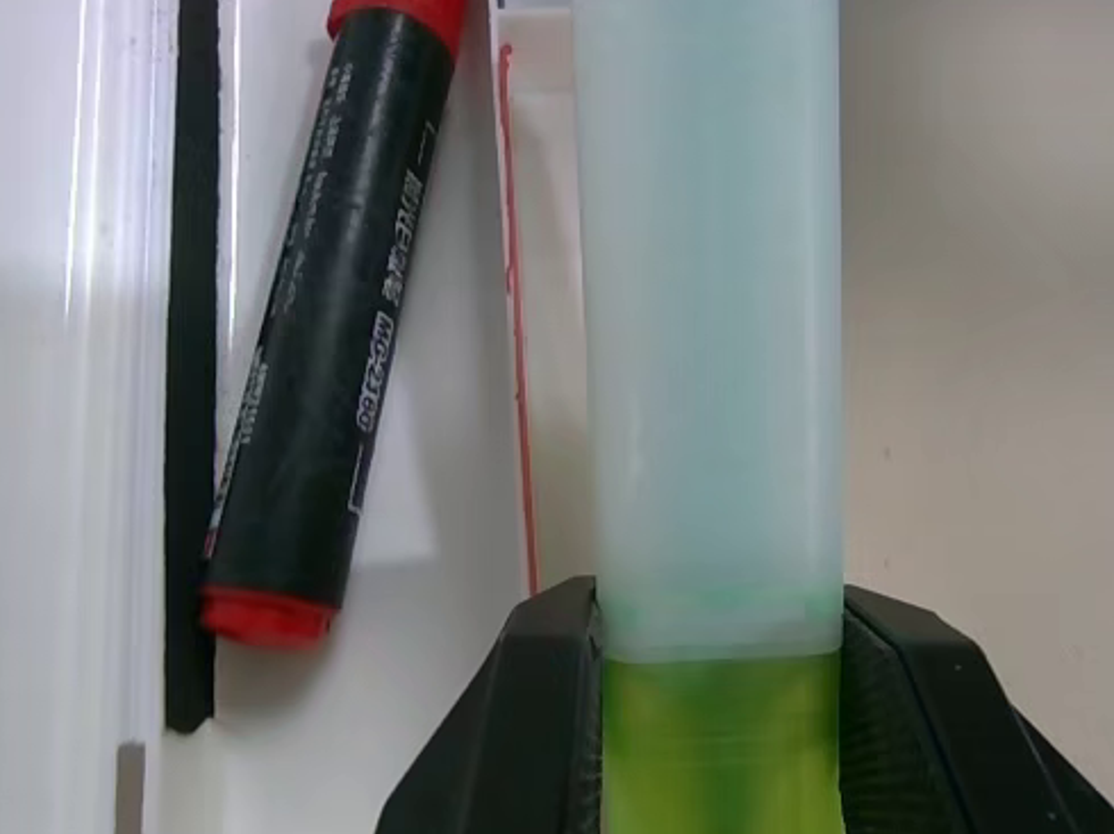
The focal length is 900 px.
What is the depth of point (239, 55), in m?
0.143
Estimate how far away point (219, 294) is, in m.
0.137
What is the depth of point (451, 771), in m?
0.068
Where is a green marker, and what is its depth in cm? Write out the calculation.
Location: (712, 446)
Opposite edges: (597, 478), (843, 475)
Apparent size = sqrt((843 - 597)**2 + (478 - 475)**2) = 246 px
Physical size ~ 2.4 cm
Distance from the camera = focal length * physical size / apparent size = 900 * 2.4 / 246 = 8.8 cm
